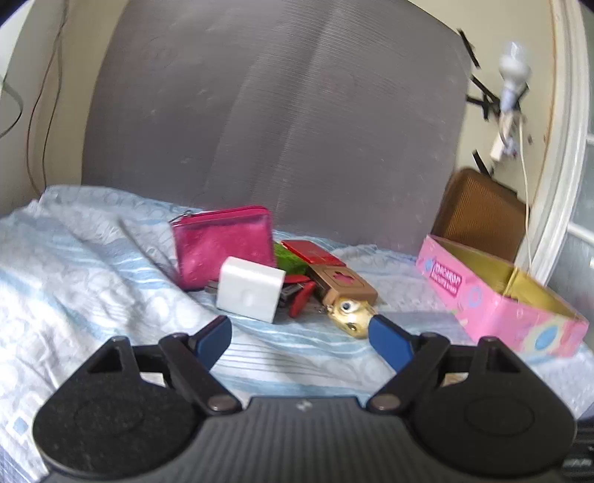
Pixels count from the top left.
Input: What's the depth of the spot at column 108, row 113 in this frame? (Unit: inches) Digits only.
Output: 13.9
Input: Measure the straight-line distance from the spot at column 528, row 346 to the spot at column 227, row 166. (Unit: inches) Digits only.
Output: 21.8
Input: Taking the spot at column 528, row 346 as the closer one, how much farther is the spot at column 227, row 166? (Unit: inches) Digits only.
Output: 6.6
